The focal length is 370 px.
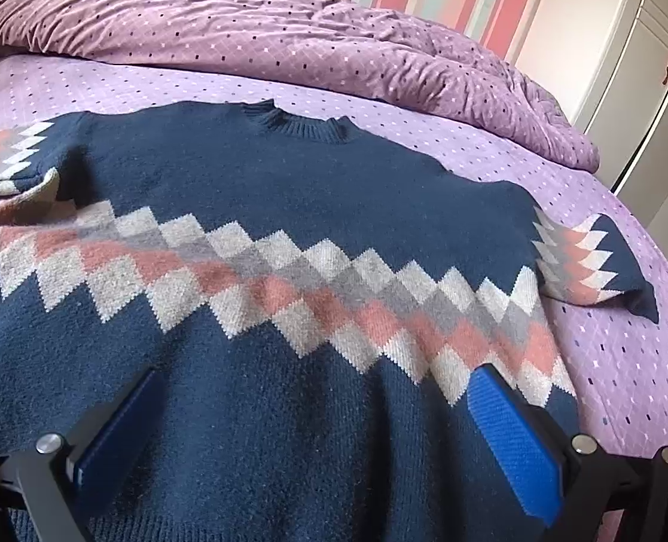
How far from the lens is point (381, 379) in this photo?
0.783 ft

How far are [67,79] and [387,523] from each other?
78.5 centimetres

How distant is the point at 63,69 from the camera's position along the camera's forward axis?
49.6 centimetres

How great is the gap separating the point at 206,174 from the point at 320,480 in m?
0.311

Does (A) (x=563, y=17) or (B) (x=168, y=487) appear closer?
(B) (x=168, y=487)

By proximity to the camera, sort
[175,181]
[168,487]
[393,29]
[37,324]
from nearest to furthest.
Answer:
[168,487]
[37,324]
[175,181]
[393,29]

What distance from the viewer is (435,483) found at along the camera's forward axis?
0.620 feet

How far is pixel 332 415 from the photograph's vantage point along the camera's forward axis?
0.656 feet

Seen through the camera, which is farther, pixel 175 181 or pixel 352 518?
pixel 175 181

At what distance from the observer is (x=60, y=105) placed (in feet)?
1.391

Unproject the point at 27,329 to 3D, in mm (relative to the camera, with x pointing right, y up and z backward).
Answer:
(-200, -41, -177)

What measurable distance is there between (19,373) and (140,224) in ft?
0.550

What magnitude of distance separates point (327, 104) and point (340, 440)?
1.864ft

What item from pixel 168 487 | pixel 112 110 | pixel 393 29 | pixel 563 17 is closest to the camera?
pixel 168 487

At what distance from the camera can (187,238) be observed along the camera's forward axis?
0.292 metres

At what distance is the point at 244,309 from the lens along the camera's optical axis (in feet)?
0.770

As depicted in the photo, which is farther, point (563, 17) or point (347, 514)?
point (563, 17)

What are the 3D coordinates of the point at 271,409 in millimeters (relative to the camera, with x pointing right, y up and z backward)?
(-34, -76, -190)

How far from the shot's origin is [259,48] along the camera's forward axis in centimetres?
59.8

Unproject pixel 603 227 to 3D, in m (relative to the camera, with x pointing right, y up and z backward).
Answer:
(0.408, 0.060, -0.442)

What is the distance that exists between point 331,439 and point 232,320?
95 millimetres

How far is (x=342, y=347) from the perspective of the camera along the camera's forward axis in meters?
0.248

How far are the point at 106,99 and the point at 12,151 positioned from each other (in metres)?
0.201
